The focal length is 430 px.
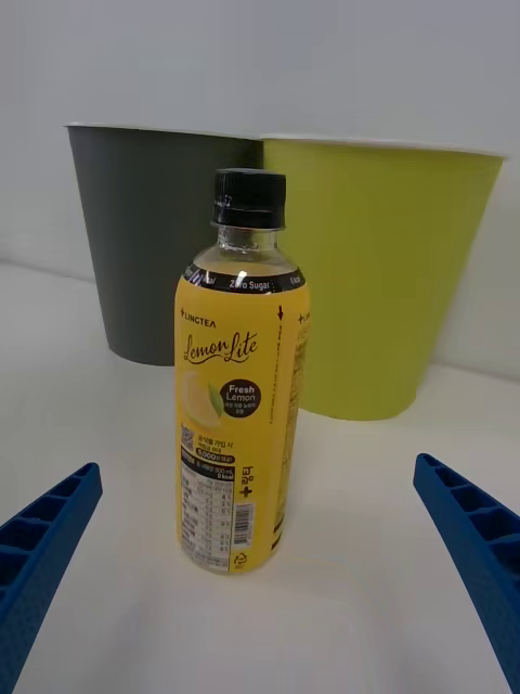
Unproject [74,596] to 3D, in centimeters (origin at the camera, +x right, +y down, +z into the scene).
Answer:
(-9.3, 12.6, 21.5)

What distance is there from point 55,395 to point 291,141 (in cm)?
29.5

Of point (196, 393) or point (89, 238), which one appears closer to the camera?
point (196, 393)

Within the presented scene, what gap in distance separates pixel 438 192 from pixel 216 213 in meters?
0.187

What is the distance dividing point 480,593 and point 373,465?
23.9 cm

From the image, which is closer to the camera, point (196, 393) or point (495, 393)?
point (196, 393)

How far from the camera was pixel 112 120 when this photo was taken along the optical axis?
1.857ft

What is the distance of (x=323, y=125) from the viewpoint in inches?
18.30

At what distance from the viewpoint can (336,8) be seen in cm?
42.3

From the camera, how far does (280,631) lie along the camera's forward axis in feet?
0.682

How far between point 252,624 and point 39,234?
69.5 cm

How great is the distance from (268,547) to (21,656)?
0.164 meters

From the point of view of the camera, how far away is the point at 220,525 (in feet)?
0.707

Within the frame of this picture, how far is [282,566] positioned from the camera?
0.241 meters

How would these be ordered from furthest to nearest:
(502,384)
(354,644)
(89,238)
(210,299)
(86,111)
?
(86,111) > (502,384) > (89,238) > (354,644) > (210,299)

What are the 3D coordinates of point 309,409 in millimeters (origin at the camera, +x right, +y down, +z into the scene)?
(49, 54, 391)

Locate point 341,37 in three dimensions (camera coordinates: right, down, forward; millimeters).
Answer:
(88, -319, 429)

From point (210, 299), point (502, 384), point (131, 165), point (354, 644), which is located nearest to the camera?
point (210, 299)

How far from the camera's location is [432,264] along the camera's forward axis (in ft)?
1.052

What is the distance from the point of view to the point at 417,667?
19.7 cm

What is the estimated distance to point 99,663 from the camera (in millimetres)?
189

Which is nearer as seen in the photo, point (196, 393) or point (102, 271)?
point (196, 393)

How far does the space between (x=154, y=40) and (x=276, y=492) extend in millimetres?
542
